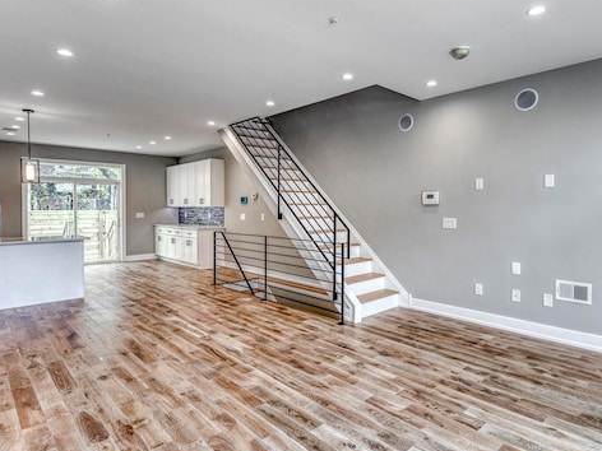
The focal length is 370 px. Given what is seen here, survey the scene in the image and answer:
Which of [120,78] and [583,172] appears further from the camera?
[120,78]

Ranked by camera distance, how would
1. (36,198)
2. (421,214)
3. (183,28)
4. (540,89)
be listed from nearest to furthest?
(183,28) < (540,89) < (421,214) < (36,198)

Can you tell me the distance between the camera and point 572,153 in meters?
3.35

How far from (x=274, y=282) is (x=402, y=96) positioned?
376 cm

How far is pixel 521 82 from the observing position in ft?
12.0

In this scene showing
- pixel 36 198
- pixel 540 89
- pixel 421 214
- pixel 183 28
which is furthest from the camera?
pixel 36 198

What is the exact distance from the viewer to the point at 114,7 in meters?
2.62

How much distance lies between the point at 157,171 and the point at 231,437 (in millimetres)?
8784

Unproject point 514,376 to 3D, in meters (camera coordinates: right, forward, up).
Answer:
(1.73, 2.86, -1.22)

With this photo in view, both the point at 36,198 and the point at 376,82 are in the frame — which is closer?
the point at 376,82

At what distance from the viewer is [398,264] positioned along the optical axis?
500cm

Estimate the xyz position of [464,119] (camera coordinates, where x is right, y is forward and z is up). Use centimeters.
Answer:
(195, 416, 126)

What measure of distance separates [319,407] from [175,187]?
820 centimetres

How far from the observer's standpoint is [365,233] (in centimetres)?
541

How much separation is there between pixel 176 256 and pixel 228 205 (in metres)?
1.78

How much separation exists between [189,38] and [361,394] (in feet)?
10.2

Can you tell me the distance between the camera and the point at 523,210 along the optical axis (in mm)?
3732

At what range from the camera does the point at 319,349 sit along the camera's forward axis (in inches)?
140

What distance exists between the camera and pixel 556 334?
3555 millimetres

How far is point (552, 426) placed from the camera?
2206mm

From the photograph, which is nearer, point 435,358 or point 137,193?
point 435,358

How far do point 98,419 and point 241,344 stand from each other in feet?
4.66

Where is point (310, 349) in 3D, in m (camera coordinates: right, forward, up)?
(0.11, 3.57, -1.18)
